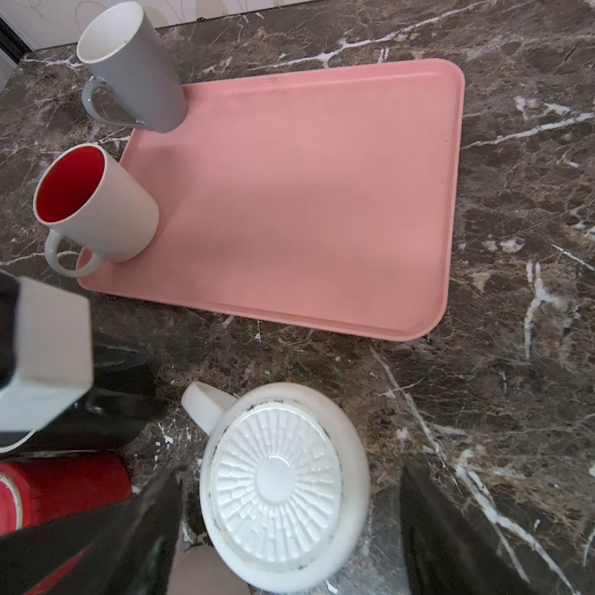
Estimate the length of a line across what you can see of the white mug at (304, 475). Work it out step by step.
Actual size ≈ 9.0 cm
Edges: (200, 495), (367, 464)
Apparent size = sqrt((367 - 200)^2 + (495 - 464)^2) = 170 px
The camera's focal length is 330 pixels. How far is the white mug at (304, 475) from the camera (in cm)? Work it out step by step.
Distance from the camera = focal length * actual size / apparent size = 330 * 9.0 / 170 = 17.5 cm
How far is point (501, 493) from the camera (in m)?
0.211
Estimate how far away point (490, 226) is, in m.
0.268
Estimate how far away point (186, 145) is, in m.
0.401
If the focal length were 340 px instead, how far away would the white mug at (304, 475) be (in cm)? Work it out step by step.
Distance from the camera = focal length * actual size / apparent size = 340 * 9.0 / 170 = 18.0 cm
